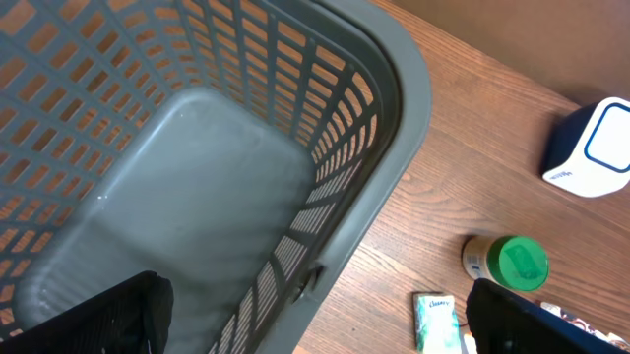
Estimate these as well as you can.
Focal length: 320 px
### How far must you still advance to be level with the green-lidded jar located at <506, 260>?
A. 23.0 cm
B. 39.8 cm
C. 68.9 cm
A

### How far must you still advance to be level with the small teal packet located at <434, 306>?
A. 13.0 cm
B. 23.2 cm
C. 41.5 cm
B

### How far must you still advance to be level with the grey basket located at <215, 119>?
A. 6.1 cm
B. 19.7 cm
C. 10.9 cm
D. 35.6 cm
D

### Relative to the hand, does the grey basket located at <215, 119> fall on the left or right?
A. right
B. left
B

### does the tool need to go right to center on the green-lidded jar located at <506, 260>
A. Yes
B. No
A

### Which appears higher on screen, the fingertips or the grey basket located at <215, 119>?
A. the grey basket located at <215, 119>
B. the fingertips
A

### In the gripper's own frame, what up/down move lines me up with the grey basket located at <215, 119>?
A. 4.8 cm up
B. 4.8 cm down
B

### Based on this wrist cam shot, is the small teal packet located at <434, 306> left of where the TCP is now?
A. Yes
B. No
B

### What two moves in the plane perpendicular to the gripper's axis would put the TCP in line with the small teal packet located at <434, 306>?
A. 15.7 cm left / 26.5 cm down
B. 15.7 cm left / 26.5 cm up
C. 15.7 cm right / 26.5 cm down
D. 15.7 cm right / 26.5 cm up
C

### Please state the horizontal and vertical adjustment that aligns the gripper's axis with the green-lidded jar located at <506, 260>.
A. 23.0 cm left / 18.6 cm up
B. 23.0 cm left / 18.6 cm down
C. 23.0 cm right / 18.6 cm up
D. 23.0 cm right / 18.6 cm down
D

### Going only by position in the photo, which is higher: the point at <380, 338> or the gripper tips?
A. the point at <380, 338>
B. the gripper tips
B

